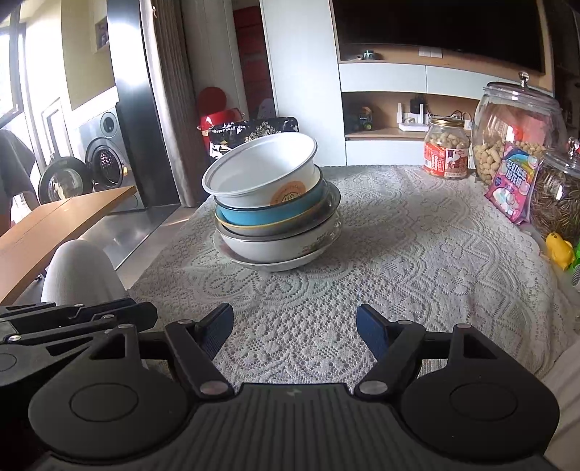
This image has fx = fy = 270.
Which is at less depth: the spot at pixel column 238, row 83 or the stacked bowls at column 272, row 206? The stacked bowls at column 272, row 206
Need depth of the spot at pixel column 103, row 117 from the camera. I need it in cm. 140.2cm
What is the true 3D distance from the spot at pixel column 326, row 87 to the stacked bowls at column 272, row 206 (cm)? 160.7cm
